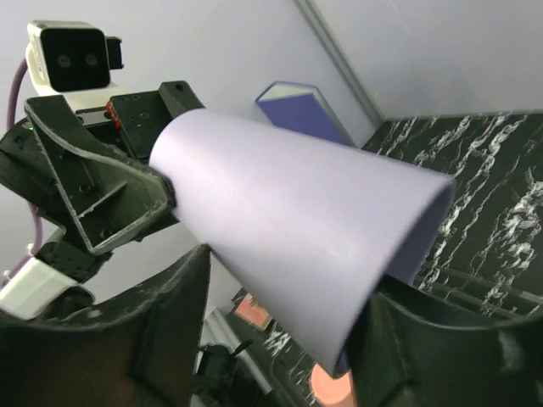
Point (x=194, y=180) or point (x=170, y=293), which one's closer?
Point (x=170, y=293)
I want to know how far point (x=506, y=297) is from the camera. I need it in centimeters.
45.9 centimeters
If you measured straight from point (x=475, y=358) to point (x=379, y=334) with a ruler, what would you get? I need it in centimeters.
3.5 centimeters
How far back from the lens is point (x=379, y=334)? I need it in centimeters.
8.1 centimeters
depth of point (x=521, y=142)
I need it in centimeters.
62.1 centimeters
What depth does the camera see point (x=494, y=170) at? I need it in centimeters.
61.8 centimeters
